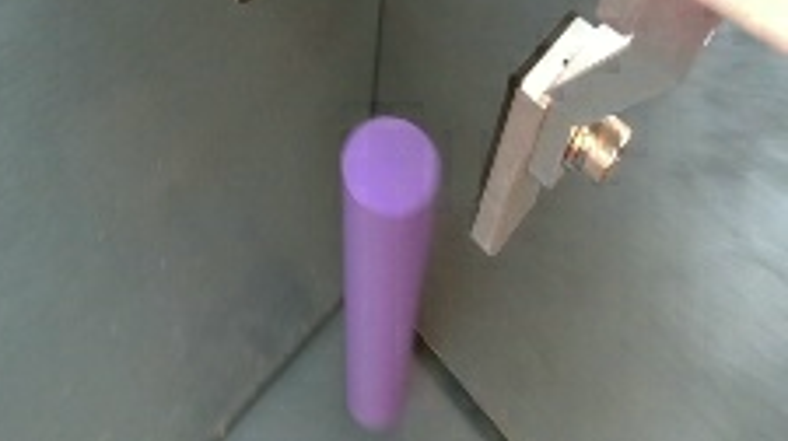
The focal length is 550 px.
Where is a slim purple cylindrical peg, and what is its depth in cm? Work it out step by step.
Location: (390, 173)
Edge pixels: (344, 273), (422, 273)
Size in the image = 422 - 344 = 78 px
True size ~ 2.8 cm
Distance from the camera = focal length * true size / size in the image = 550 * 2.8 / 78 = 19.7 cm
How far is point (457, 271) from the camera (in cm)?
29.6
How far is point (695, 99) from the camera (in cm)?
24.2
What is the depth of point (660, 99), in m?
0.249
